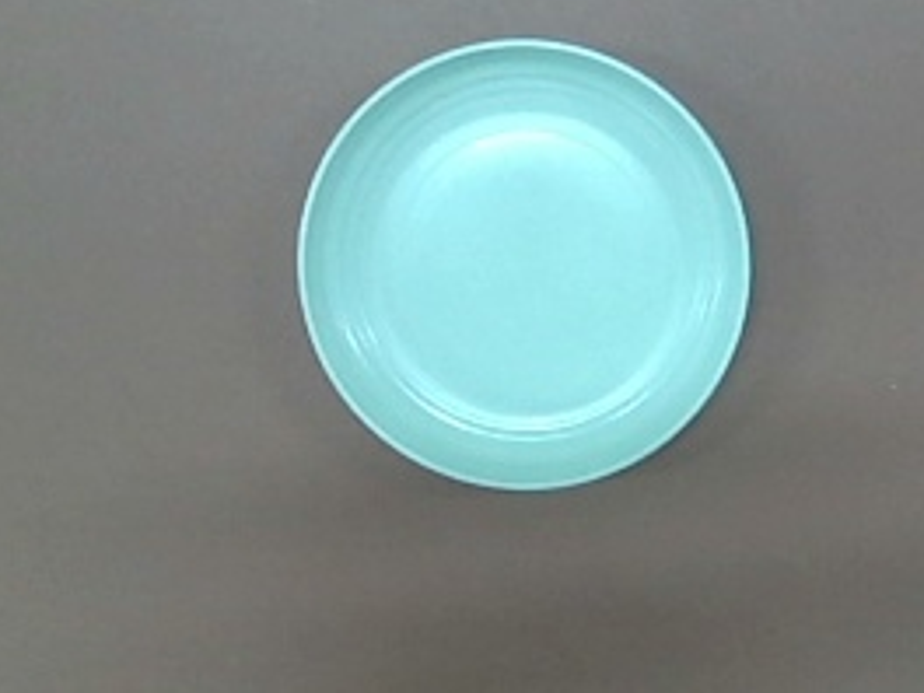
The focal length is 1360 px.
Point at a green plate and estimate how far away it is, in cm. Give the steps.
Pixel: (523, 225)
Edges: (299, 264), (747, 264)
Size in the image = 747 - 299 = 448 px
Physical size ≈ 19.6 cm
Distance = focal length · physical size / size in the image = 1360 · 19.6 / 448 = 59.5 cm
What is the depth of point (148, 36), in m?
0.60
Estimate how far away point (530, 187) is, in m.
0.60
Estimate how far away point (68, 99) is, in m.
0.60
